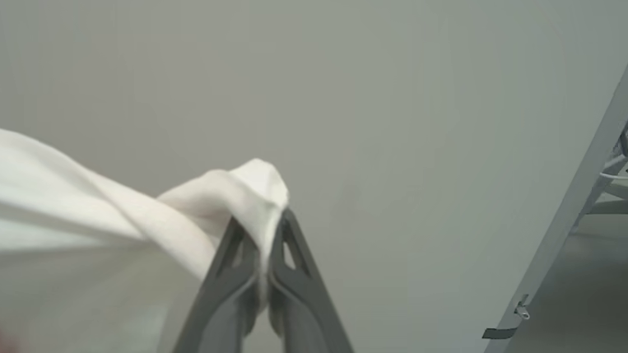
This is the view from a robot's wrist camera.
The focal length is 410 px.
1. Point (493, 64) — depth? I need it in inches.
14.6 in
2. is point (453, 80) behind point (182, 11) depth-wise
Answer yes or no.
yes
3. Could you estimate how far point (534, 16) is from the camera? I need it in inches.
14.2 in
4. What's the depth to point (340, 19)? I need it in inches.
12.8 in
